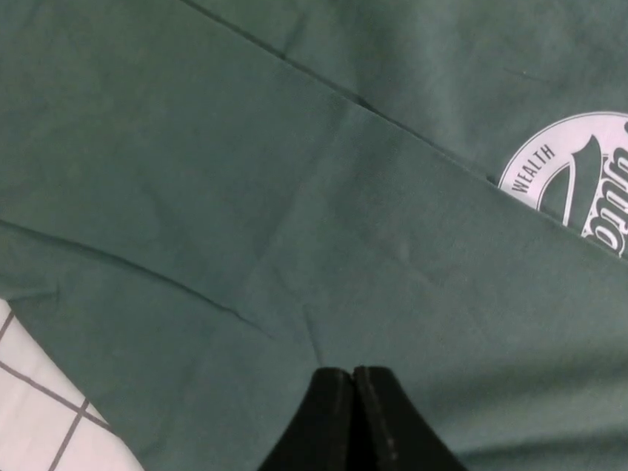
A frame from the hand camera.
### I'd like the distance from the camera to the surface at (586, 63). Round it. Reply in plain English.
About 0.27m.

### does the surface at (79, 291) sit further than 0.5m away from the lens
no

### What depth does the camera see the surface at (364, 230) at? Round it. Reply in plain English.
It's roughly 0.27m from the lens.

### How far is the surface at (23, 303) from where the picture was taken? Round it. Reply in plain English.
About 0.30m from the camera.

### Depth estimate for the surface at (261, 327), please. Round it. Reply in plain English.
The surface at (261, 327) sits about 0.28m away.

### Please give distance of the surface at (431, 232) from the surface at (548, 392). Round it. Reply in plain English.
My estimate is 0.08m.

